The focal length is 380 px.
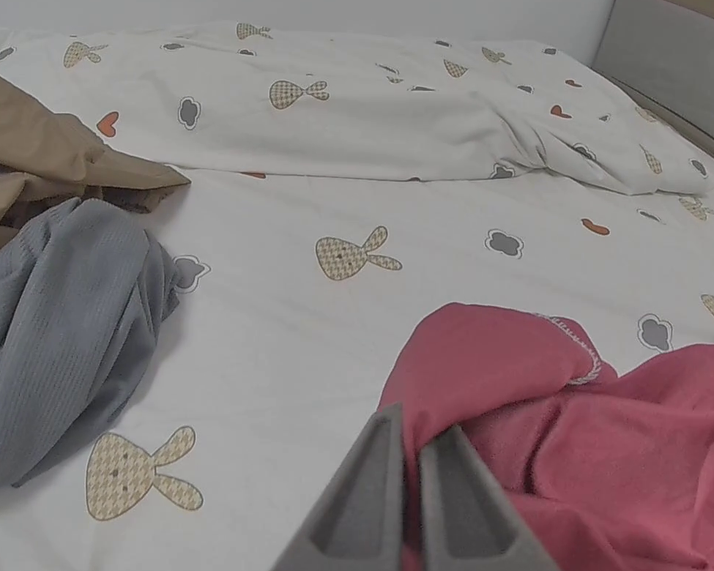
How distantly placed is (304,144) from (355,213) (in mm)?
128

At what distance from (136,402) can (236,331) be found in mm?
94

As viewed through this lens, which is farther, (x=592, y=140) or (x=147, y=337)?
(x=592, y=140)

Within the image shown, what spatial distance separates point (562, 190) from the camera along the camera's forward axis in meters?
0.490

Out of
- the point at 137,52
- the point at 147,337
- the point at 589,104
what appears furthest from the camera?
the point at 589,104

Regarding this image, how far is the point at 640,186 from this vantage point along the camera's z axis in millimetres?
486

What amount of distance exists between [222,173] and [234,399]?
29.4 cm

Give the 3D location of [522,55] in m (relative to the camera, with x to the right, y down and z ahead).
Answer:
(0.428, -0.594, 0.809)

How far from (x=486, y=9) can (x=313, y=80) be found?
0.675 meters

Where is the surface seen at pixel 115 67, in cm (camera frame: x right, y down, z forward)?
(-41.0, -33.4, 50.5)

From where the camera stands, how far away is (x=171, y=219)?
388mm

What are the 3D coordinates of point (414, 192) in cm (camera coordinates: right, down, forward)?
(7.1, -11.5, 45.9)

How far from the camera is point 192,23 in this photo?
0.685 m

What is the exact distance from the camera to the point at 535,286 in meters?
0.362

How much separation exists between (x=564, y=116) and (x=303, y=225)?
1.702 feet

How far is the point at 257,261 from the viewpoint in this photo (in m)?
0.360

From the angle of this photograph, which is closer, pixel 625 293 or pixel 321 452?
pixel 321 452

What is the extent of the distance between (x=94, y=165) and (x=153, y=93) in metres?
0.309

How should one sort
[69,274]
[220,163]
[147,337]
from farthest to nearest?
1. [220,163]
2. [147,337]
3. [69,274]

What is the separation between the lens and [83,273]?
0.219 m

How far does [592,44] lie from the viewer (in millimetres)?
973

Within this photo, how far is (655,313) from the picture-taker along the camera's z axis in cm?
34.0

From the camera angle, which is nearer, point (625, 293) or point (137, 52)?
point (625, 293)
